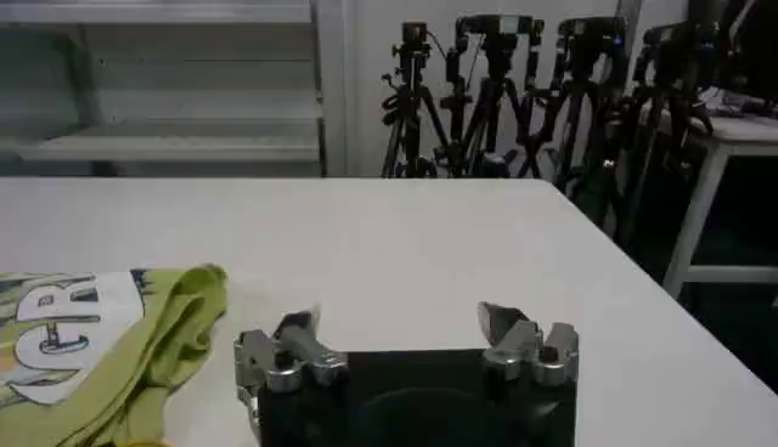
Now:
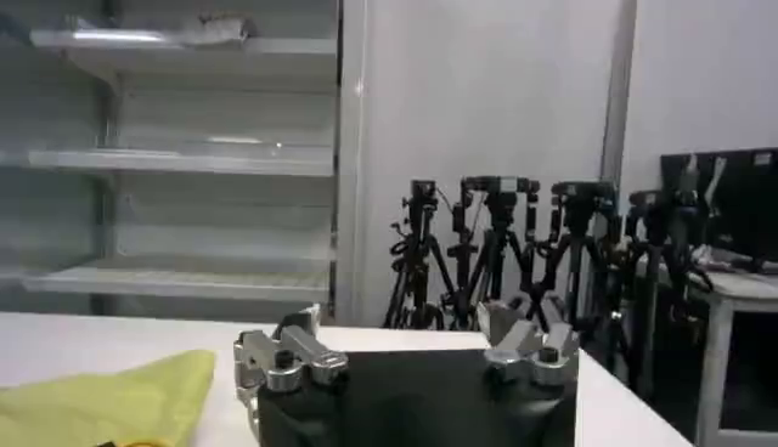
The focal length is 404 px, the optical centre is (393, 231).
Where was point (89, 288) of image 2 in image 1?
[84, 156]
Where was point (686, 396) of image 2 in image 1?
[666, 238]
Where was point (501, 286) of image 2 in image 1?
[496, 138]
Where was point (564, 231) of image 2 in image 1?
[567, 77]
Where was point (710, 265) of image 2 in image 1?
[718, 110]
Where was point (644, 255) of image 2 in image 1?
[649, 101]
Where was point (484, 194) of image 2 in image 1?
[481, 37]
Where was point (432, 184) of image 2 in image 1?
[422, 26]
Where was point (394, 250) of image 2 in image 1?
[386, 105]
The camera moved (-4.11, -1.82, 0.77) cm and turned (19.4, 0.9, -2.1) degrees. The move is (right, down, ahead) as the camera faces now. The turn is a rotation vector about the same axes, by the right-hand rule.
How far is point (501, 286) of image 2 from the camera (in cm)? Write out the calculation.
Match in image 1: (496, 138)
Lens distortion: small
Without the rotation = (496, 138) rotated by (-19.4, -0.9, 2.1) degrees = (488, 280)
Shift in x = 488 − 501 = -13 px
Pixels from centre = 488 − 393 = 95 px
Depth = (focal length × move right − pixels from centre × move ahead) ÷ shift = (404 × (-4.11) − 95 × 0.77) ÷ (-13) = (-1660.44 − 73.15) ÷ (-13) = -1733.59 ÷ (-13) = 133.4 cm
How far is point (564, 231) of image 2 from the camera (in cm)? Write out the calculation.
Match in image 1: (567, 77)
Lens distortion: small
Without the rotation = (567, 77) rotated by (-19.4, -0.9, 2.1) degrees = (552, 227)
Shift in x = 552 − 564 = -12 px
Pixels from centre = 552 − 393 = 159 px
Depth = (focal length × move right − pixels from centre × move ahead) ÷ shift = (404 × (-4.11) − 159 × 0.77) ÷ (-12) = (-1660.44 − 122.43) ÷ (-12) = -1782.87 ÷ (-12) = 148.6 cm
